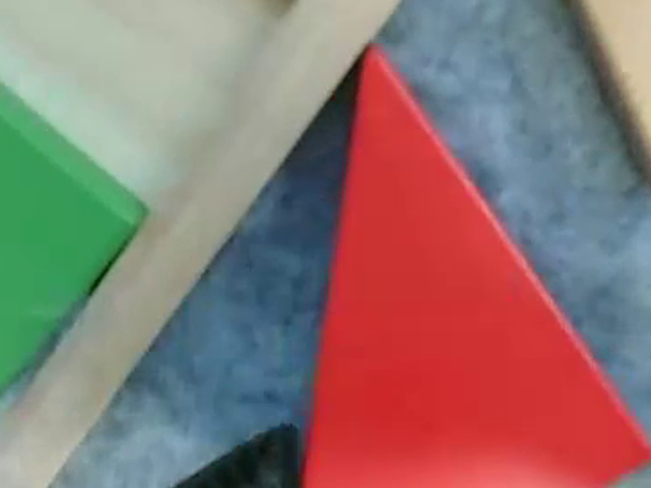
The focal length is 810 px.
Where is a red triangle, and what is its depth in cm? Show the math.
Pixel: (468, 422)
Edges: (320, 363), (625, 409)
Apparent size = √((625 − 320)² + (409 − 363)²) = 308 px
Real size ≈ 4.2 cm
Depth = focal length × real size / apparent size = 810 × 4.2 / 308 = 11.0 cm
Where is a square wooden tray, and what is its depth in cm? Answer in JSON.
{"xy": [178, 15], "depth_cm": 10.7}
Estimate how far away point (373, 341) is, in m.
0.110
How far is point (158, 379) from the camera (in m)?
0.124
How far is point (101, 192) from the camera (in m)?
0.106
